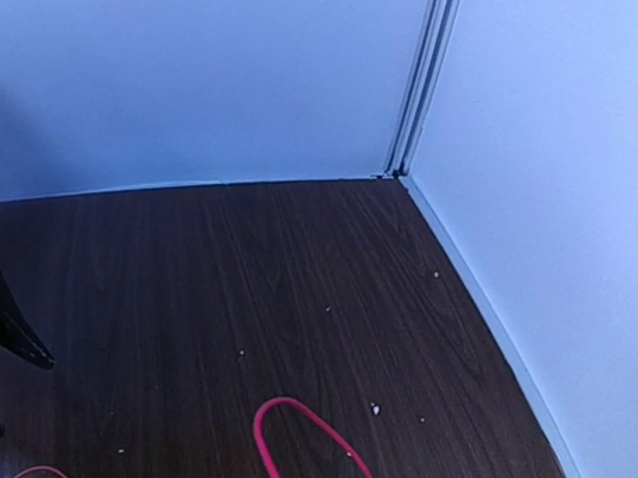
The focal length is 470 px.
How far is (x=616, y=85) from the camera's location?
0.373 meters

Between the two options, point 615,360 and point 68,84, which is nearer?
point 615,360

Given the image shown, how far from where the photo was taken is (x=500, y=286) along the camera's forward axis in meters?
0.568

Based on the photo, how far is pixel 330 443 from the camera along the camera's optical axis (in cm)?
39.6

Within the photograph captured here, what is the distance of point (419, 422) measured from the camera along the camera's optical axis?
16.77 inches

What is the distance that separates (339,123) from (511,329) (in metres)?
0.386

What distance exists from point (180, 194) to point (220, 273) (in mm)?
153

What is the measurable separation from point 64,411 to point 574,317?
1.680 feet

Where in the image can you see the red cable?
[316, 420]

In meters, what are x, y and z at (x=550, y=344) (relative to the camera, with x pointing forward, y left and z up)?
(0.479, -0.262, -0.115)

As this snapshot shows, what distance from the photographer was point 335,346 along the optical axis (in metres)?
0.478

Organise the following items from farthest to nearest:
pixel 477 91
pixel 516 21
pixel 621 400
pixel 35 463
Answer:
1. pixel 477 91
2. pixel 516 21
3. pixel 621 400
4. pixel 35 463

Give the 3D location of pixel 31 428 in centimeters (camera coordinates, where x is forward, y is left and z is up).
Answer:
(34.2, 25.4, -16.8)

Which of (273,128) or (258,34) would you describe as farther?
(273,128)

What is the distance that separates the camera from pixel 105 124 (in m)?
0.584

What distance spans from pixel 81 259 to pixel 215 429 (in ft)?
0.852

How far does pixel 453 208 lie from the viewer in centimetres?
66.1

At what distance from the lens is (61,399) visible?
0.372m
